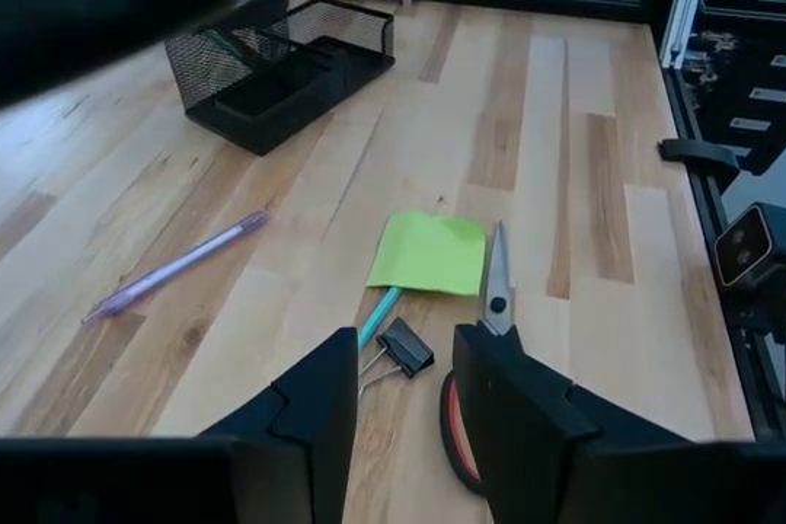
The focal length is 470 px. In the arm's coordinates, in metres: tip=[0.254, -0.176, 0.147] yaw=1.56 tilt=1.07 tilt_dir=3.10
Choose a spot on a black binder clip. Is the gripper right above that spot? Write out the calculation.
Black binder clip: pixel (403, 350)
Where the gripper would land: (372, 520)
Offset right in the picture ≈ 0.019 m
Offset up in the picture ≈ 0.091 m
Picture right, in the arm's axes = (cos(yaw), sin(yaw)) = (cos(1.56), sin(1.56)) = (0.011, 1.000)
Picture up, in the arm's axes = (-sin(yaw), cos(yaw)) = (-1.000, 0.011)
Move = offset right × picture right + offset up × picture up = 0.019 × (0.011, 1.000) + 0.091 × (-1.000, 0.011) = (-0.091, 0.020) m
Target = tip + move = (0.254, -0.176) + (-0.091, 0.020) = (0.163, -0.156) m
Length of the move = √((-0.091)² + 0.020²) = 0.093 m
Lined up (within 0.02 m)? 0.093 ≥ 0.02, so no
